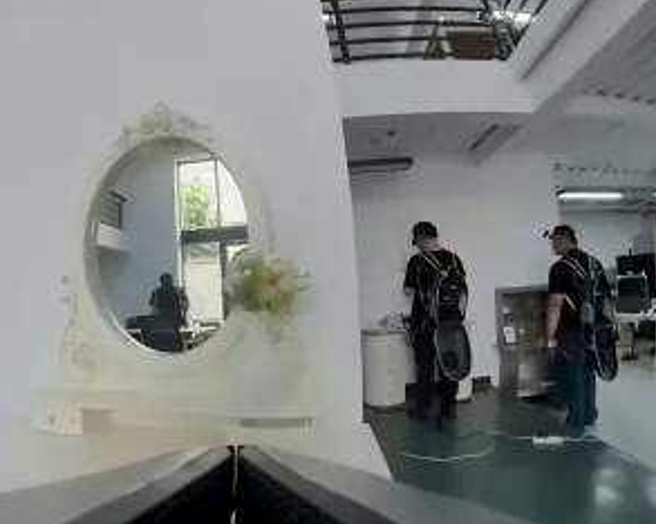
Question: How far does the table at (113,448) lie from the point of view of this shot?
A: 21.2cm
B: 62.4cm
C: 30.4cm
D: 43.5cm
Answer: B

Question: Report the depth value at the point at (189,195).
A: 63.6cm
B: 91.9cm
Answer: B

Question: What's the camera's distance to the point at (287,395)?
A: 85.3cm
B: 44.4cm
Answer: A

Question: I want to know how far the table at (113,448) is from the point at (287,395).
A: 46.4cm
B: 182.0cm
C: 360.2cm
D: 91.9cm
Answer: A

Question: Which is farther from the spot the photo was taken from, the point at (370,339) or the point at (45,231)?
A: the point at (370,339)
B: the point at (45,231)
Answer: A

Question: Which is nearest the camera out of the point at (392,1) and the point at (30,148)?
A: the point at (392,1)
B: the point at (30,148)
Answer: B

